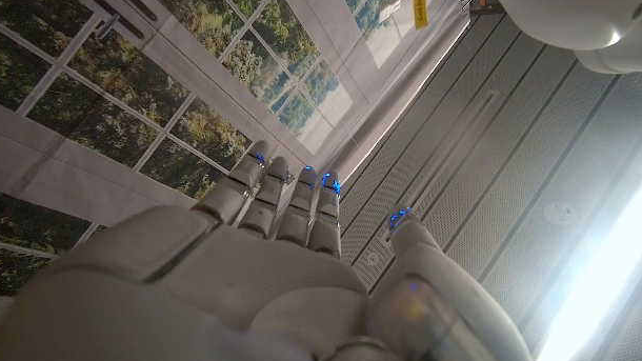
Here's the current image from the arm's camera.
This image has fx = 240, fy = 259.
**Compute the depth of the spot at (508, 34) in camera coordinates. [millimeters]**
Roughly 1683 millimeters from the viewpoint.

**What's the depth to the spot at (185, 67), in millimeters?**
It's about 576 millimeters away.

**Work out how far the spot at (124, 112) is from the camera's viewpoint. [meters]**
Around 0.549 meters.

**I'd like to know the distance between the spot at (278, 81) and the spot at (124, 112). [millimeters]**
375 millimeters

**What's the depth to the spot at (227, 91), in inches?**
Somewhere near 25.3 inches.

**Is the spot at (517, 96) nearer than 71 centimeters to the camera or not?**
no

